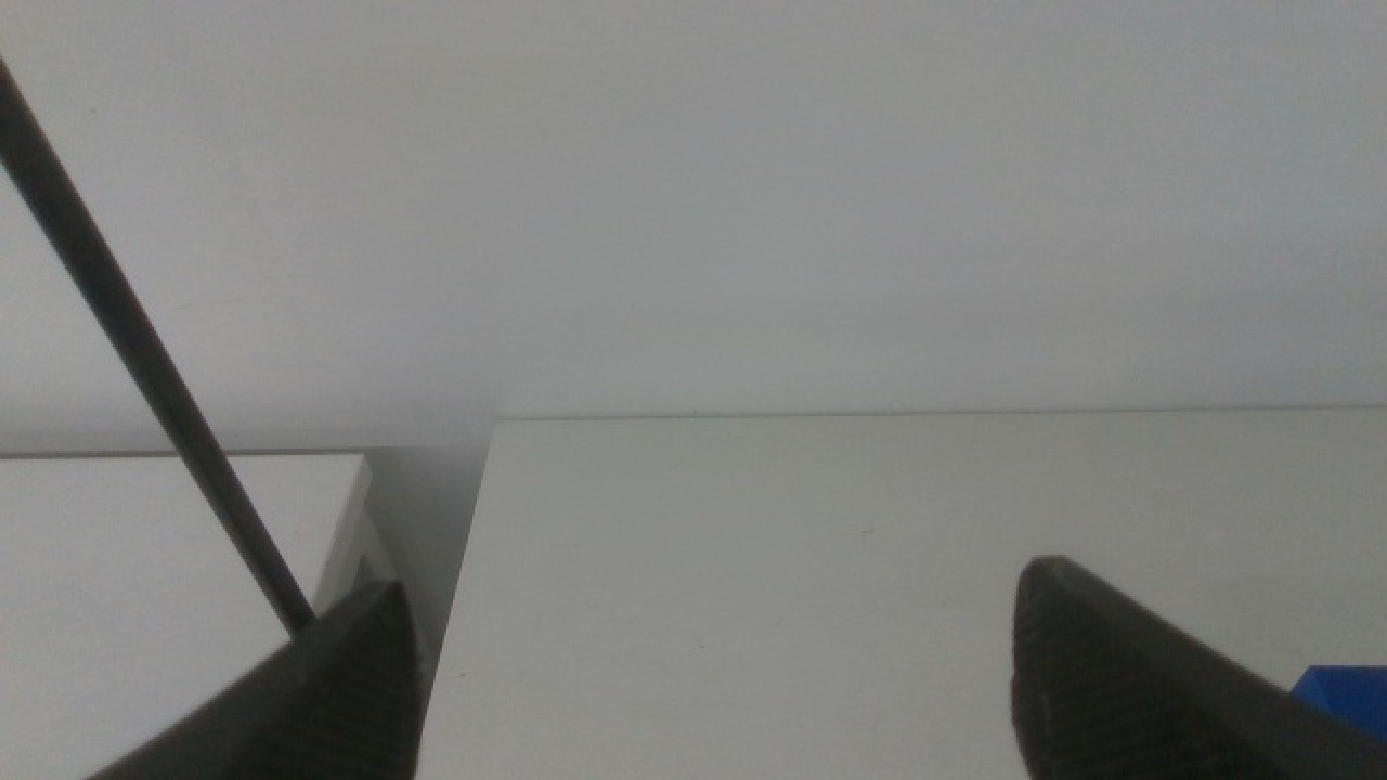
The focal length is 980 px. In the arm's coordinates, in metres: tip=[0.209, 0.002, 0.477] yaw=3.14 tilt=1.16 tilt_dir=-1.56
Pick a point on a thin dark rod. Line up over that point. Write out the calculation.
Thin dark rod: at (31, 161)
Going straight down, the gripper lands: below the image
Error right in the image ≈ -0.225 m
Error up in the image ≈ 0.229 m
Image right, in the arm's axes = (cos(yaw), sin(yaw)) = (cos(3.14), sin(3.14)) = (-1.000, 0.002)
Image up, in the arm's axes = (-sin(yaw), cos(yaw)) = (-0.002, -1.000)
Move = error right × image right + error up × image up = -0.225 × (-1.000, 0.002) + 0.229 × (-0.002, -1.000) = (0.225, -0.229) m
Target = tip + move = (0.209, 0.002) + (0.225, -0.229) = (0.434, -0.227) m
Distance to move = √(0.225² + (-0.229)²) = 0.321 m
Lined up before the move (within 0.02 m)? 0.321 ≥ 0.02, so no
